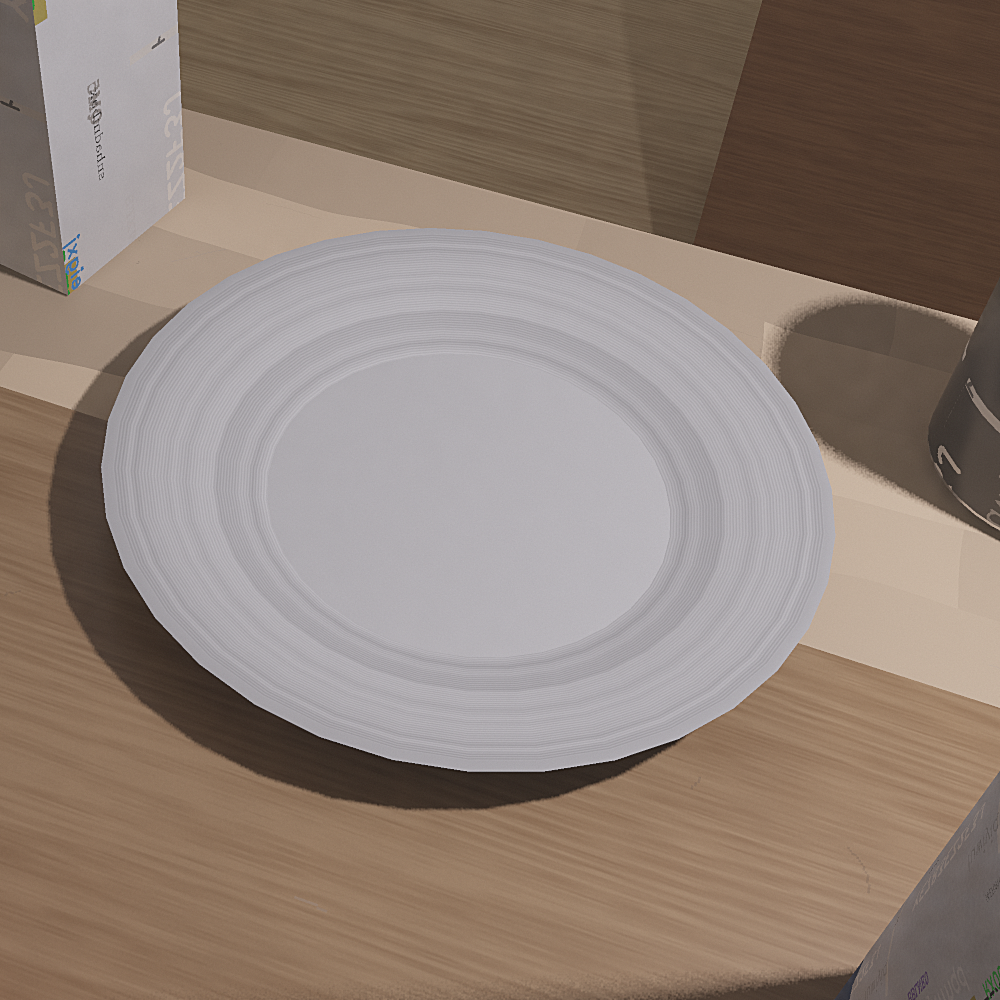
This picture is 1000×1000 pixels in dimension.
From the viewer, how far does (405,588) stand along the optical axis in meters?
0.39

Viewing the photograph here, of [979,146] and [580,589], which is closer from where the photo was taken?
[580,589]

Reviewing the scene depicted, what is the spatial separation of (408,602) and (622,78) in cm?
182.1

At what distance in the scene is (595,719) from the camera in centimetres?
36.0

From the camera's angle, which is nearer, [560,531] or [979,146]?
[560,531]

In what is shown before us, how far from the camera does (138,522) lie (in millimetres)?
380

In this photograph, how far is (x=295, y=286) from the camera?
1.488 ft

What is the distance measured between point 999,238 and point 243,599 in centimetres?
131.2

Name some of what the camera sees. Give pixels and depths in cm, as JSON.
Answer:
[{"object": "plate", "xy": [468, 500], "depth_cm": 41.9}]

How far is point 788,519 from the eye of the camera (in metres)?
0.41

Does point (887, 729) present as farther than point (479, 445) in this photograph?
No

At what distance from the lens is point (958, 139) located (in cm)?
144.2

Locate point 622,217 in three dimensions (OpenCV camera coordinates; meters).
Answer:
(0.158, -0.365, 1.860)

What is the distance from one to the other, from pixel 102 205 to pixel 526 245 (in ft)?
0.45

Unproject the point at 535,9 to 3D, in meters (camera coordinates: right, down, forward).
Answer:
(0.054, -0.743, 2.184)

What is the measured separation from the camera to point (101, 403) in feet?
1.42

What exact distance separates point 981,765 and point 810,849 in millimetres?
58

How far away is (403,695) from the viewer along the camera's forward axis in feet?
1.19
